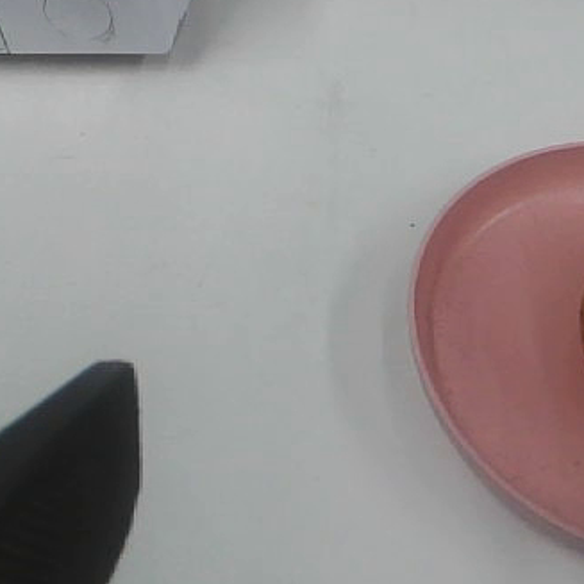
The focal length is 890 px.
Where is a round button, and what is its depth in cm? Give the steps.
Pixel: (77, 11)
Edge pixels: (45, 13), (111, 13)
Size in the image = 111 - 45 = 66 px
Actual size ~ 3.5 cm
Distance from the camera = focal length * actual size / size in the image = 890 * 3.5 / 66 = 47.2 cm
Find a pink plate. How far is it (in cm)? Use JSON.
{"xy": [506, 266], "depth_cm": 42.8}
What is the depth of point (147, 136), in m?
0.490
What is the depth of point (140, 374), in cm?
39.3
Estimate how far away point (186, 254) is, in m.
0.438
